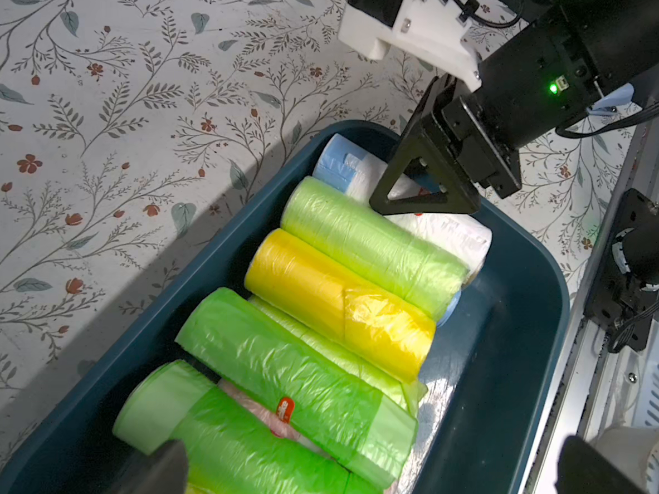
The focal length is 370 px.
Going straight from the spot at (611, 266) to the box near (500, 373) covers 207 millimeters.
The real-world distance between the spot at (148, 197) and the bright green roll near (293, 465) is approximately 239 millimeters.
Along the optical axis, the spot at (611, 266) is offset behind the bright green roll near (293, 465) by 180 millimeters.
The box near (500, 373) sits 304 millimeters from the camera.
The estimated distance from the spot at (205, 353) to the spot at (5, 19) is 375 millimeters.
